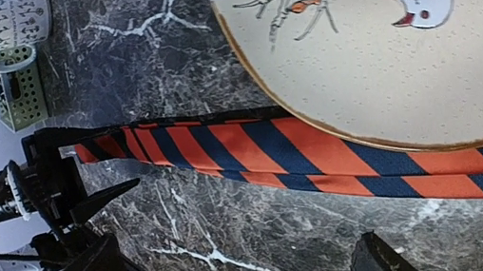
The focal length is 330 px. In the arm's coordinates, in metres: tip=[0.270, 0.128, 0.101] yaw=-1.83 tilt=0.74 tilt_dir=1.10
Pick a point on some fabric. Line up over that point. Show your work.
Fabric: at (280, 152)
Where the gripper would land: (347, 157)
Gap right in the picture ≈ -0.039 m
Gap up in the picture ≈ -0.009 m
Picture right, in the arm's axes = (cos(yaw), sin(yaw)) = (cos(-1.83), sin(-1.83)) = (-0.256, -0.967)
Picture up, in the arm's axes = (-sin(yaw), cos(yaw)) = (0.967, -0.256)
Move = gap right * picture right + gap up * picture up = -0.039 * (-0.256, -0.967) + (-0.009) * (0.967, -0.256) = (0.001, 0.040) m
Target = tip + move = (0.270, 0.128) + (0.001, 0.040) = (0.271, 0.168) m
Length of the move = sqrt(0.001^2 + 0.040^2) = 0.040 m
Lined up before moving (within 0.02 m)? 0.040 >= 0.02, so no
